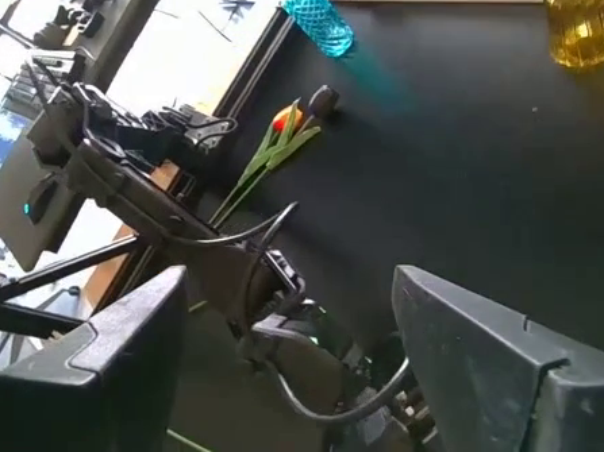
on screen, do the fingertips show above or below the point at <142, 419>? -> Above
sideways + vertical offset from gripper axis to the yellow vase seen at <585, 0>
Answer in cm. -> Right: 28 cm and up: 9 cm
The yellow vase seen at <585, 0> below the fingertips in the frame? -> No
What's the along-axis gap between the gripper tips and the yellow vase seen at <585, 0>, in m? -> Around 0.33 m
